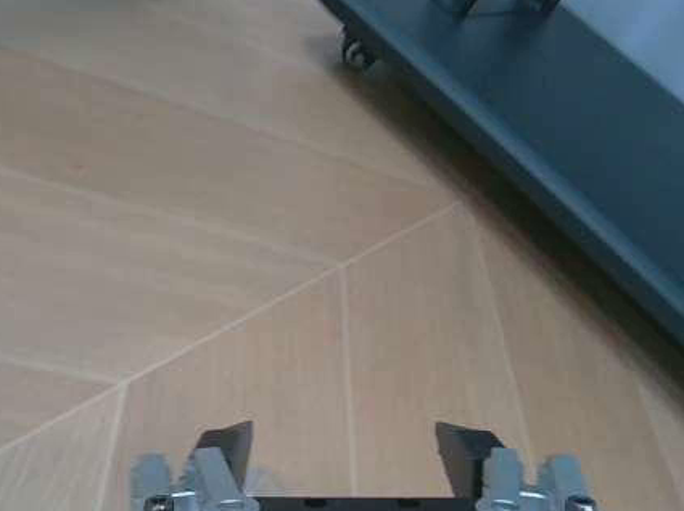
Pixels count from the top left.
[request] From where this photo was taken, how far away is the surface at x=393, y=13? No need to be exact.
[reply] 62 cm.
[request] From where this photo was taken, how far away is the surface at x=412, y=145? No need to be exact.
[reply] 64 cm.
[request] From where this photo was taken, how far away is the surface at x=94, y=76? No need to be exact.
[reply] 49 cm.
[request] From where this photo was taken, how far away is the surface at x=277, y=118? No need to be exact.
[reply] 57 cm.
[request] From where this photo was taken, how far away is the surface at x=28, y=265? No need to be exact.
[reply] 35 cm.
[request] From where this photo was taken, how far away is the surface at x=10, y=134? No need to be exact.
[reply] 42 cm.
